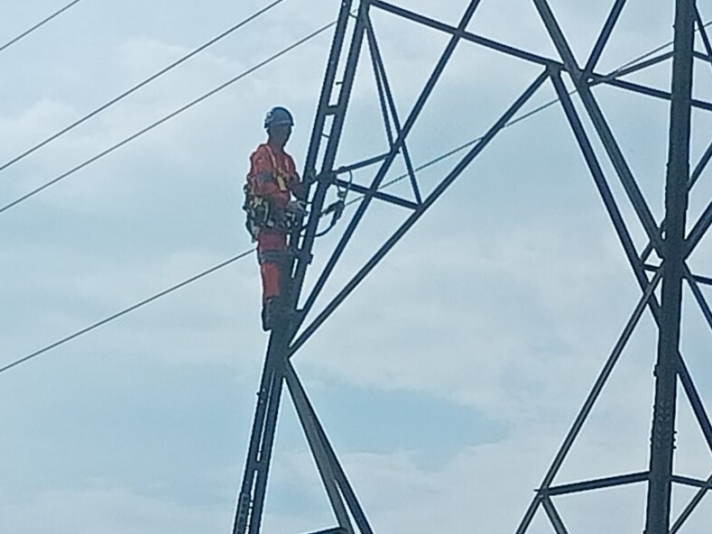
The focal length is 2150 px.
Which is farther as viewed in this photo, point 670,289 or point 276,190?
point 276,190

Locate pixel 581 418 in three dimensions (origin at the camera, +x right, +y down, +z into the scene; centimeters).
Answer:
(169, 114, 1607)

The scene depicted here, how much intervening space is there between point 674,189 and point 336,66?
434 cm

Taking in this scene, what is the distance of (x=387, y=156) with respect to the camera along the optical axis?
1861cm

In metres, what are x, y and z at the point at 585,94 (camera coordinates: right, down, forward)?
(1.76, -1.33, 16.50)

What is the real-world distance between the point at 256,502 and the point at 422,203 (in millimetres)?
3103

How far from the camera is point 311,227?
62.8 feet

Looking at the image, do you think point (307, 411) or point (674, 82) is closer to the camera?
point (674, 82)

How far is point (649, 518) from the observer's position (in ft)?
49.2

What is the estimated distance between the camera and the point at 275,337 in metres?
19.1

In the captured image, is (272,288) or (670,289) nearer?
(670,289)

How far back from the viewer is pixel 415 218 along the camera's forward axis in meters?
18.2

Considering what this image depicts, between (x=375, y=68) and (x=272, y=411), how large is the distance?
3167 mm

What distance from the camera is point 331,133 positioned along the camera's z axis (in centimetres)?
1908

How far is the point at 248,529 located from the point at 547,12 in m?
5.44

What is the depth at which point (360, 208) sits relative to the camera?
18.6m

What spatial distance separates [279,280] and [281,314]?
34cm

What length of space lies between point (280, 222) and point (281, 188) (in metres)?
0.35

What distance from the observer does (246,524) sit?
19128mm

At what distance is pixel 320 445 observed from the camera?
60.7ft

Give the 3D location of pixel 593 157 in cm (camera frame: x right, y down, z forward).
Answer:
(186, -86, 1678)
